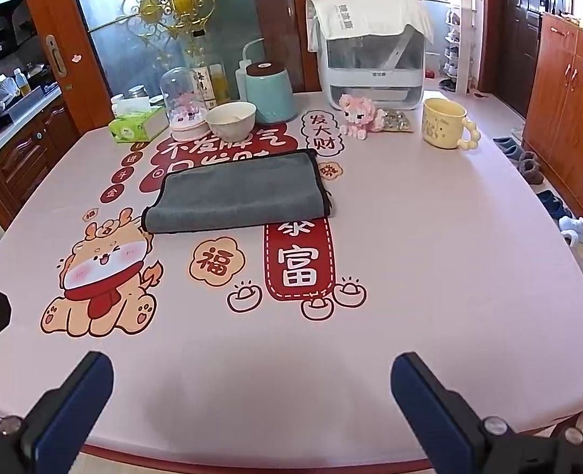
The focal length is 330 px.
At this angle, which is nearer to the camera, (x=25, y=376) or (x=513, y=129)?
(x=25, y=376)

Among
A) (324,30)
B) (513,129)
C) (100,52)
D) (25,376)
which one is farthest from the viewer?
(513,129)

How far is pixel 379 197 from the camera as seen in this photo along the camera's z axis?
0.529 meters

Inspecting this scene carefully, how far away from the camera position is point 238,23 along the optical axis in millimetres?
759

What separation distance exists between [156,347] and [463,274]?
0.413 m

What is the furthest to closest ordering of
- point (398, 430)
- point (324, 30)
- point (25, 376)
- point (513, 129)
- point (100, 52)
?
1. point (513, 129)
2. point (100, 52)
3. point (324, 30)
4. point (25, 376)
5. point (398, 430)

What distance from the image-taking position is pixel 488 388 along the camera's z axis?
0.974 feet

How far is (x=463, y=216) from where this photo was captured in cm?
48.6

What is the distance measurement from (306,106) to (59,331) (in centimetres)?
73.8

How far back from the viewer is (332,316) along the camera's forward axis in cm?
38.3

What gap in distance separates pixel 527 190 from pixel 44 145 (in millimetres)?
2145

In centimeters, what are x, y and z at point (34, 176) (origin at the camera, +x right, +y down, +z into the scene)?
(-139.3, -36.6, 139.5)

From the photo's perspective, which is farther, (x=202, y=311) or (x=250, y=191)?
(x=250, y=191)

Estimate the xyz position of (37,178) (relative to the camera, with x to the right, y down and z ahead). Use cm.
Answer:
(-139.2, -35.6, 141.3)

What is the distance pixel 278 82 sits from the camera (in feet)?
2.215

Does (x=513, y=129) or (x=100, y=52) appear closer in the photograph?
(x=100, y=52)

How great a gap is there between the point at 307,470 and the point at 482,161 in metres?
0.630

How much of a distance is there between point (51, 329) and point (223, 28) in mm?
832

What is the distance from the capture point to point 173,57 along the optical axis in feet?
2.717

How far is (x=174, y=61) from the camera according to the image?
2.746ft

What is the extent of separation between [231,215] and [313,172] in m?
0.164

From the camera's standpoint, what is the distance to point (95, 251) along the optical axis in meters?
0.493

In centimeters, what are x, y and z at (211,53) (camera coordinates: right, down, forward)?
(-20.5, -50.8, 78.9)
